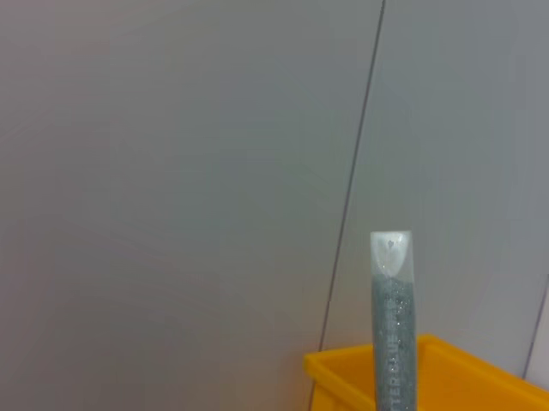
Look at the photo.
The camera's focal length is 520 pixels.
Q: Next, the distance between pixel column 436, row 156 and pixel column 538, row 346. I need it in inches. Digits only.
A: 15.1
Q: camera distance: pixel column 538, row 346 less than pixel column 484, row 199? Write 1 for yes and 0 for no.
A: 0
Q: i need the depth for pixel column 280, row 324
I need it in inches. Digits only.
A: 14.8
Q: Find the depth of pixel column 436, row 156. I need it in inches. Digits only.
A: 17.9
